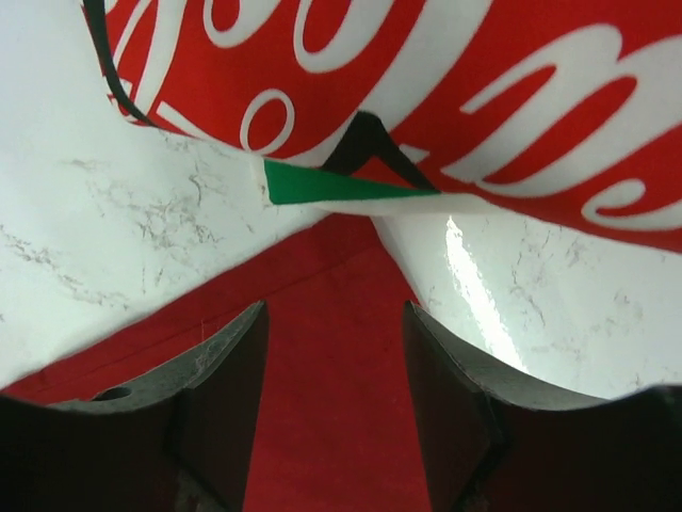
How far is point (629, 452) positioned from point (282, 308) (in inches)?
6.73

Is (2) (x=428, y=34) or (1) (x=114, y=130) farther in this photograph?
(1) (x=114, y=130)

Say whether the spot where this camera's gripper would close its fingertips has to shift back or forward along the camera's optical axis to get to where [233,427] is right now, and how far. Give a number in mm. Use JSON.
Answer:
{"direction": "back", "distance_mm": 48}

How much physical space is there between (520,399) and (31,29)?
0.804 ft

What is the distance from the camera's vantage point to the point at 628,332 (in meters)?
0.186

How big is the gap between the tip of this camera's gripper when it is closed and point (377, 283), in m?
0.049

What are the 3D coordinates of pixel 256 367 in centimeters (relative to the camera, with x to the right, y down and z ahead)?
(-2.5, 3.4, 12.8)

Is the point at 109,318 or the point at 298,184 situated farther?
the point at 109,318

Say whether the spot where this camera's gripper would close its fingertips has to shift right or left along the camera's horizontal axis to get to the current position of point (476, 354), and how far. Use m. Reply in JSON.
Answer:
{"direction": "right", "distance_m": 0.034}

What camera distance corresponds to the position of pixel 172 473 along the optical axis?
65 millimetres

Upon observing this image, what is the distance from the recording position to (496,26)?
6.8 cm

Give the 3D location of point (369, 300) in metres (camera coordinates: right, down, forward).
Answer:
(0.014, 0.020, 0.195)

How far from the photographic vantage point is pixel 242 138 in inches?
4.40

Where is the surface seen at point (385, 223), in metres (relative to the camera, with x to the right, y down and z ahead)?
(0.021, -0.015, 0.189)

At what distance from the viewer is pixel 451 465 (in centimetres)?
8.7

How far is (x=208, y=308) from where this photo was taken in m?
0.206

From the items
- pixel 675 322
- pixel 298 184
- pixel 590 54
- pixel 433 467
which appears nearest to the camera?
pixel 590 54

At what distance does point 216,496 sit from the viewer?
88 millimetres

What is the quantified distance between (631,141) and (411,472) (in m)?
0.194

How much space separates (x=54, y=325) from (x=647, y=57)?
0.873 feet

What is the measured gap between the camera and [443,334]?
0.367 feet

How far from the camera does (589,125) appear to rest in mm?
71

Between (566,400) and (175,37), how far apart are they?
0.111m

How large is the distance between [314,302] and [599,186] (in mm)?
140

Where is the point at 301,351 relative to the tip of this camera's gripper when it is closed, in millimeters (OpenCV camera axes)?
(-17, 26, 56)

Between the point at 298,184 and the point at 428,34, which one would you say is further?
the point at 298,184

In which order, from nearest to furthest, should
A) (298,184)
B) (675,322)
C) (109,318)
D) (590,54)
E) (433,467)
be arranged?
(590,54)
(433,467)
(298,184)
(675,322)
(109,318)
